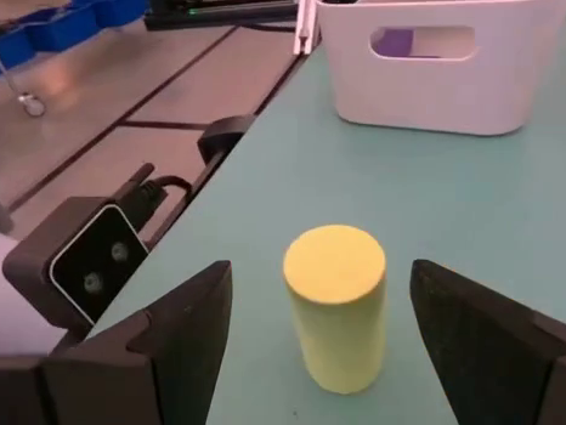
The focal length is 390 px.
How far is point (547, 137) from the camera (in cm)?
24.4
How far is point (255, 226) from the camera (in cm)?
22.5
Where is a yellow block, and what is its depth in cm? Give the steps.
Pixel: (335, 259)
Opposite edges: (294, 315), (383, 303)
Size in the image = √((383 - 294)² + (315 - 303)²) = 90 px
Physical size ≈ 2.7 cm
Depth = focal length × physical size / size in the image = 390 × 2.7 / 90 = 11.7 cm
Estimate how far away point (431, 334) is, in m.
0.09
